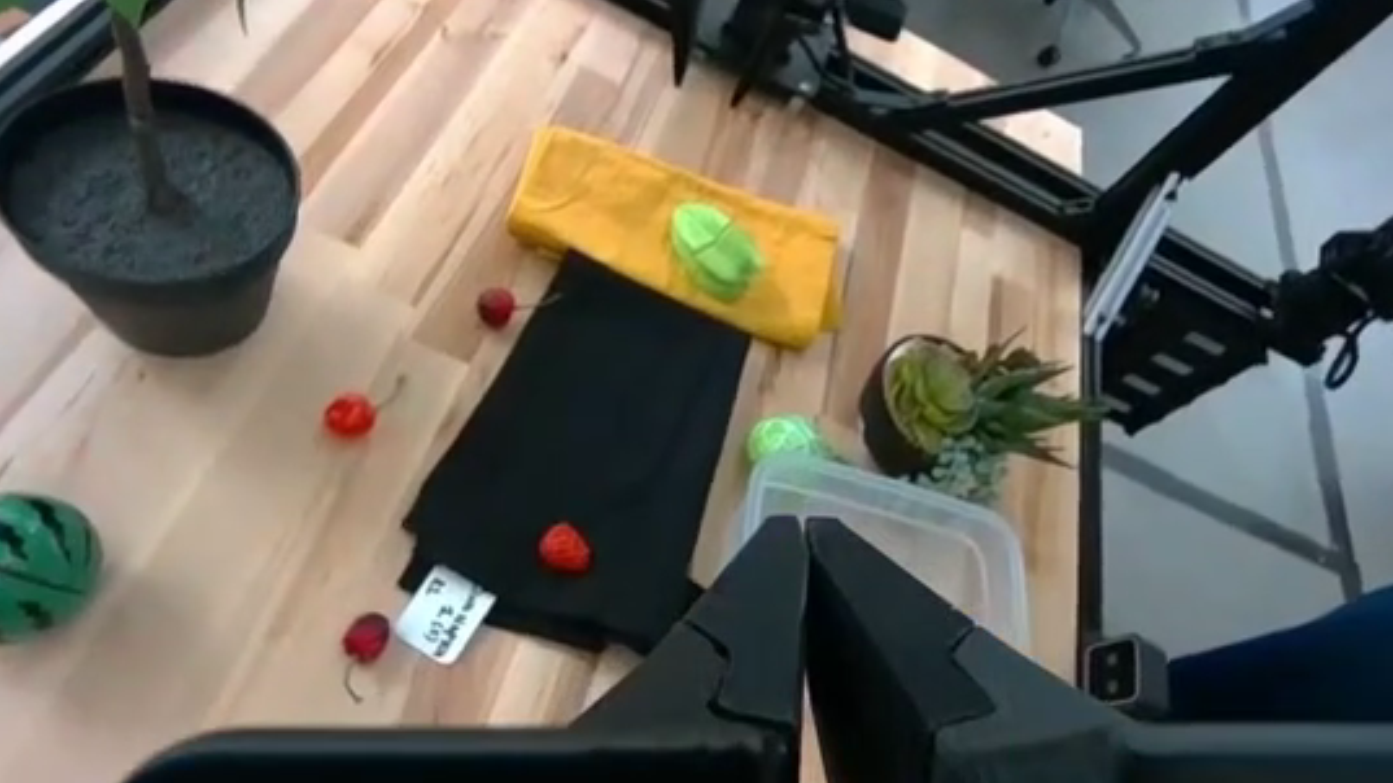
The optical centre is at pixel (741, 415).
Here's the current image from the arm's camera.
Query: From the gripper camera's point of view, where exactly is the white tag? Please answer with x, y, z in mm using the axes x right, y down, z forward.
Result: (-154, 105, 435)
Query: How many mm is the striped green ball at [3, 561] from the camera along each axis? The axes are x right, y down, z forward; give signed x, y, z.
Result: (-293, 58, 331)
